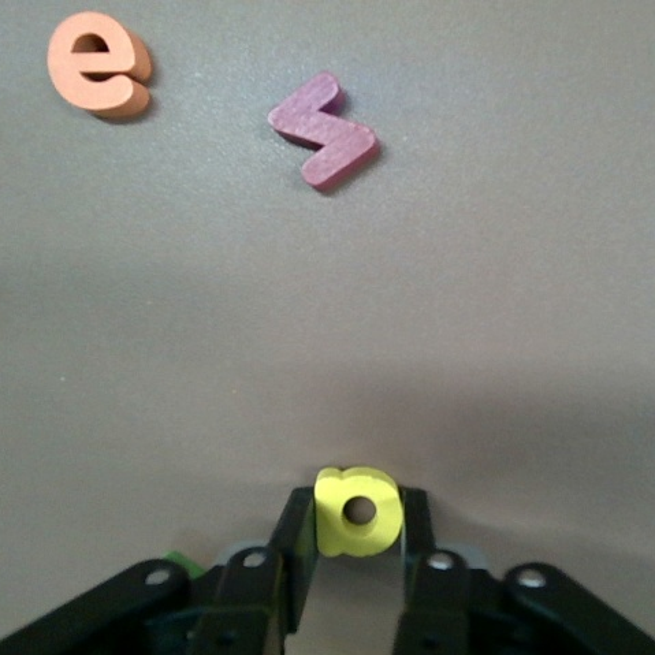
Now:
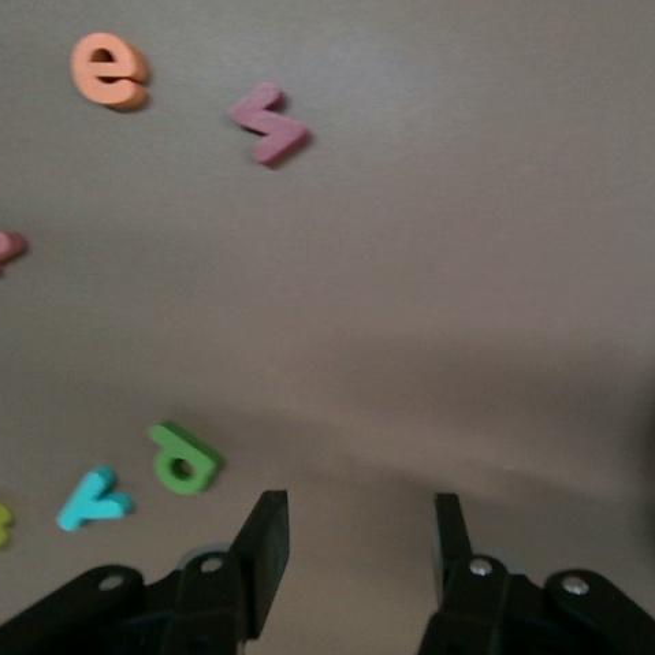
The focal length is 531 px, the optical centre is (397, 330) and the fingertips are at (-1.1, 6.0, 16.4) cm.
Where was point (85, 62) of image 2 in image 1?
[66, 53]
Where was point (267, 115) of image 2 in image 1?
[323, 119]
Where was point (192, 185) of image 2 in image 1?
[213, 220]
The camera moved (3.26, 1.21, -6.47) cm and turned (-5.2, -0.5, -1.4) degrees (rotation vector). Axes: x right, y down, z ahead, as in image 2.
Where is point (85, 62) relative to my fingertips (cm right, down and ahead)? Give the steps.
Same point in image 1: (66, 53)
Lens distortion: small
Without the rotation = (66, 53) rotated by (5.2, 0.5, 1.4) degrees = (62, -18)
Shift in y = -18 - 62 = -80 px
Pixels from centre = -18 - 330 = -348 px
Depth = (focal length * move down - pixels from centre * move ahead) / shift = (531 * 1.21 - (-348) * (-6.47)) / (-80) = (642.51 - 2251.56) / (-80) = -1609.05 / (-80) = 20.1 cm
Right of the camera ~ -12.0 cm
Down from the camera ~ -10.3 cm
From the fingertips = (right, down, depth) - fingertips = (-12.0, -10.3, 20.1) - (-1.1, 6.0, 16.4) = (-10.9, -16.3, 3.7) cm
Between the fingers? no
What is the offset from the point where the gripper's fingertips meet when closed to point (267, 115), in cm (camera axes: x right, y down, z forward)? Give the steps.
Same point in image 1: (323, 119)
Lens distortion: small
Without the rotation = (323, 119) rotated by (5.2, 0.5, 1.4) degrees = (331, 59)
Shift in x = 331 - 267 = 64 px
Pixels from centre = 331 - 397 = -66 px
Depth = (focal length * move right - pixels from centre * move ahead) / shift = (531 * 3.26 - (-66) * (-6.47)) / 64 = (1731.06 - 427.02) / 64 = 1304.04 / 64 = 20.4 cm
Right of the camera = (x - centre x) * depth / focal length = (267 - 397) * 20.4 / 531 = -5.0 cm
Down from the camera = (y - centre y) * depth / focal length = (115 - 330) * 20.4 / 531 = -8.3 cm
From the fingertips = (right, down, depth) - fingertips = (-5.0, -8.3, 20.4) - (-1.1, 6.0, 16.4) = (-3.9, -14.3, 4.0) cm
Between the fingers? no
